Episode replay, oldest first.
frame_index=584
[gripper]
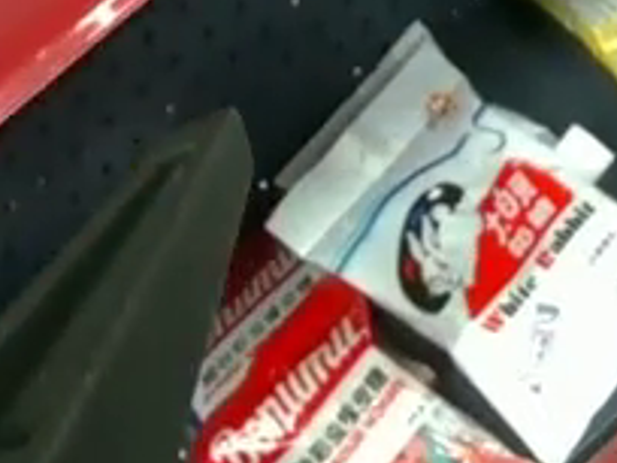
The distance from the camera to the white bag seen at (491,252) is fifty-four centimetres.
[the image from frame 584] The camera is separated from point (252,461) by fifty-seven centimetres.
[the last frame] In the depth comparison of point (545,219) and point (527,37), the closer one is point (545,219).
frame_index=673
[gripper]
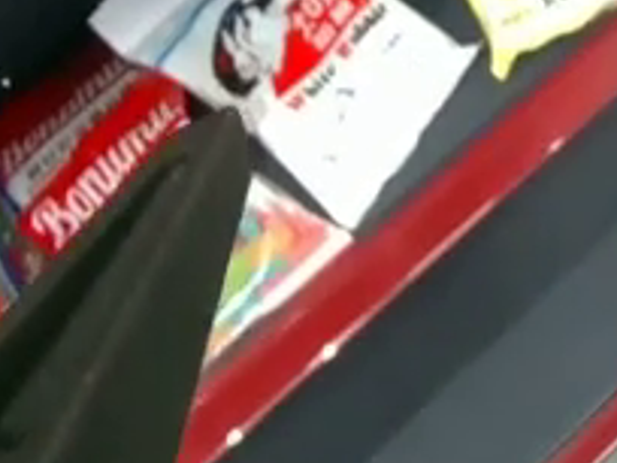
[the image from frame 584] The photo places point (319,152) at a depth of sixty-four centimetres.
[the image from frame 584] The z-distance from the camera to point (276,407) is fifty-six centimetres.
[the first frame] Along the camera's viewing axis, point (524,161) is fifty-four centimetres out.
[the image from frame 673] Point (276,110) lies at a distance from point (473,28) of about thirteen centimetres.
